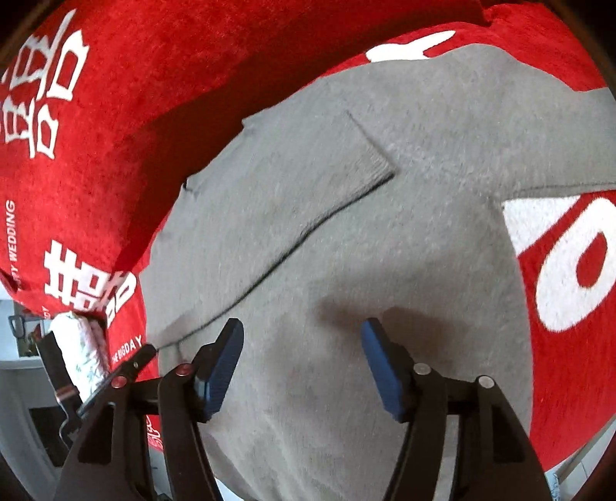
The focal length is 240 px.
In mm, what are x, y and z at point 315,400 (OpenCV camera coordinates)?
(9, 104, 153)

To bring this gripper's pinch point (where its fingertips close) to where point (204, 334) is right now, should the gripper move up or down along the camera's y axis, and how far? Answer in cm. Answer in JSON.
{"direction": "down", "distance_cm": 4.1}

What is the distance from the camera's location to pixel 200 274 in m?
0.247

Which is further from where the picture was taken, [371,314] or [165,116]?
[165,116]

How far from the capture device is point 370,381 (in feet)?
0.442

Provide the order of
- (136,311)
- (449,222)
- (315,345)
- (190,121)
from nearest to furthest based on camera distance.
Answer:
(449,222) → (315,345) → (190,121) → (136,311)

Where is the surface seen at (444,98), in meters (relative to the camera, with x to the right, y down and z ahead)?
(0.109, -0.125, 0.126)

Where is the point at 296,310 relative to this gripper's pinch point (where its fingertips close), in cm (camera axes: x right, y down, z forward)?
(-0.6, 0.3, 5.1)

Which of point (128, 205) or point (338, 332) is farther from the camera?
point (128, 205)

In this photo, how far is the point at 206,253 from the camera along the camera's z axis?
248 mm

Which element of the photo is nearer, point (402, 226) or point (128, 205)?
point (402, 226)

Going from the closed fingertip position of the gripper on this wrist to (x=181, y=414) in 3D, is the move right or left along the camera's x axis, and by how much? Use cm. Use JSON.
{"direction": "left", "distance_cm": 3.6}

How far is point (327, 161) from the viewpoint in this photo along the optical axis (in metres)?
0.182

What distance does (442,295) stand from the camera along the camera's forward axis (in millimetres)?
117

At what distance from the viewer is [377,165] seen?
0.154 metres

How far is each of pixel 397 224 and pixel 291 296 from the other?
9.7cm

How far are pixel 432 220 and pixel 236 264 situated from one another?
6.62 inches

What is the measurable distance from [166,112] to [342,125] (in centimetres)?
21.6

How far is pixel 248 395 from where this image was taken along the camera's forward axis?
0.187m

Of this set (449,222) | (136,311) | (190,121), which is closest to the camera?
(449,222)

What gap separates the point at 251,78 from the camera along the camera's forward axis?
0.714 feet

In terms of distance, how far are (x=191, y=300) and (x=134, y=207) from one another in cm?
23.3

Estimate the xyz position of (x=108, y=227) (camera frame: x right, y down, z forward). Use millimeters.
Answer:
(-380, -64, 344)

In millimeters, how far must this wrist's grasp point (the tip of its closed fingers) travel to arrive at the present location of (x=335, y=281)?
47

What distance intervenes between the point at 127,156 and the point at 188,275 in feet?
0.659

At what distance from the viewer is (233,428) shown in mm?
187

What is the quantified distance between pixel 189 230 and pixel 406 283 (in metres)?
0.266
